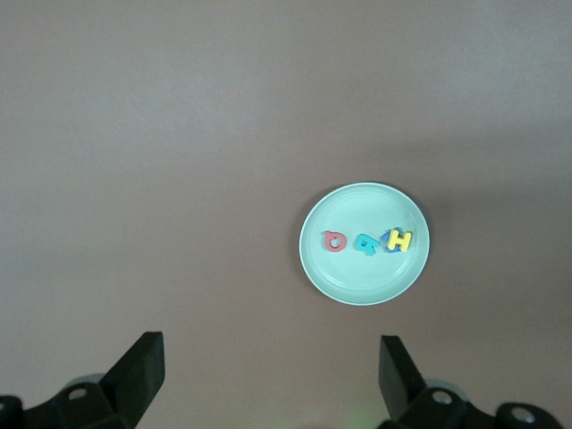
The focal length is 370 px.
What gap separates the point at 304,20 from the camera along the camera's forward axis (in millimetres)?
512

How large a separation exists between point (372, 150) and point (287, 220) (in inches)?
6.70

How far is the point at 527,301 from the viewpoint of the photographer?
1.953ft

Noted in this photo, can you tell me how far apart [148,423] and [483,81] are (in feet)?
2.707

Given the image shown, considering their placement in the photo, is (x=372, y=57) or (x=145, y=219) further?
(x=145, y=219)

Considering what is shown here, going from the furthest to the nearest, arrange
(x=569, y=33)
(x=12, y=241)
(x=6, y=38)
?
(x=12, y=241), (x=6, y=38), (x=569, y=33)

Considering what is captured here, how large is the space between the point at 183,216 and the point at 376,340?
38.8cm

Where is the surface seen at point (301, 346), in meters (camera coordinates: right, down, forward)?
(0.028, 0.230, 0.639)

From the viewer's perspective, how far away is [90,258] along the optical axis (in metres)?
0.621

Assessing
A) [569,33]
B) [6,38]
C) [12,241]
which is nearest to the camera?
[569,33]

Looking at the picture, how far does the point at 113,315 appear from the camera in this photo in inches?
25.42

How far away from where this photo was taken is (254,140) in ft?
1.831

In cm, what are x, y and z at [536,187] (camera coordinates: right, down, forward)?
(38.6, -4.1, 55.0)

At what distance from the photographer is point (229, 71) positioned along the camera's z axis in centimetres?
53.5

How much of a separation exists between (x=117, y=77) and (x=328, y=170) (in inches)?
13.47

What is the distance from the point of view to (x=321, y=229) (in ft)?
1.905

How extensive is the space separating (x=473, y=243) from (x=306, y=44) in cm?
40.0

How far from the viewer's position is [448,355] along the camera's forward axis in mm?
627

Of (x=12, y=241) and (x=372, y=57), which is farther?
(x=12, y=241)

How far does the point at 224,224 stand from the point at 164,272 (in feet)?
0.444

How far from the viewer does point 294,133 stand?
55.2 cm

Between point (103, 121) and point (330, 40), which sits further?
point (103, 121)

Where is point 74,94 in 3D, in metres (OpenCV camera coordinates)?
(-0.318, -0.181, 0.556)
